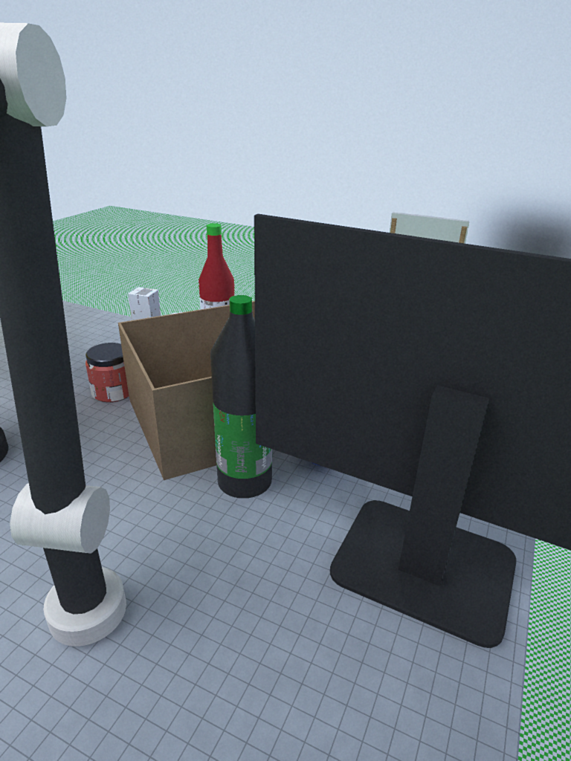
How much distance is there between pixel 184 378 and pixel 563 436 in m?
0.729

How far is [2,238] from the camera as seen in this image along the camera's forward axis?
0.418 meters

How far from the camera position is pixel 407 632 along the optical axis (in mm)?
620

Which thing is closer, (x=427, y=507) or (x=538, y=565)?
(x=427, y=507)

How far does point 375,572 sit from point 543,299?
1.316ft

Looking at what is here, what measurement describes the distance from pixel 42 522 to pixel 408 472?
412 mm

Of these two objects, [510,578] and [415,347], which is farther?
[510,578]

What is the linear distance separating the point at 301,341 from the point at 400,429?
15.8 cm

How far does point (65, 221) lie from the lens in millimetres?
5923

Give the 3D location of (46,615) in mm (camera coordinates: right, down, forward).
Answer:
(-271, 267, 593)

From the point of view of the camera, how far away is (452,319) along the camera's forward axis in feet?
1.739

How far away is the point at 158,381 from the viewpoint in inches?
41.13

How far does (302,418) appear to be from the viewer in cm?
68.2

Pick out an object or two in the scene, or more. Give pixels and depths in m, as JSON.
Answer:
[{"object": "bottle", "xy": [238, 406], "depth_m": 0.723}]

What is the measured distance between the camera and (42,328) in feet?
1.481

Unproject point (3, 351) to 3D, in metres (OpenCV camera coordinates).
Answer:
(-0.654, -0.068, 1.211)

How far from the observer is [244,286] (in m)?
4.258

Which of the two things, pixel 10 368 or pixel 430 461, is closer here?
pixel 10 368
